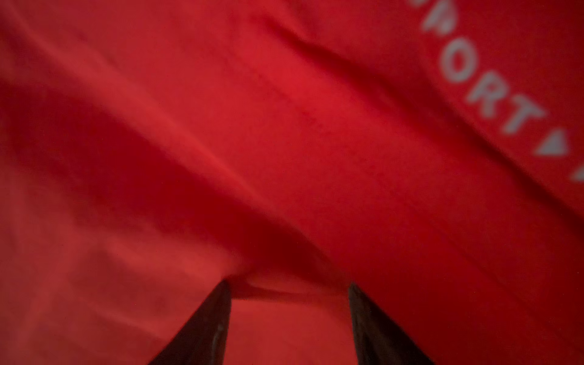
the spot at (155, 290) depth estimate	10.1 cm.
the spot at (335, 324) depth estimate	9.6 cm.
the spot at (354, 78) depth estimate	6.7 cm.
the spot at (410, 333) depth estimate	7.5 cm.
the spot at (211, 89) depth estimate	6.8 cm.
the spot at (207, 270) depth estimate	9.6 cm.
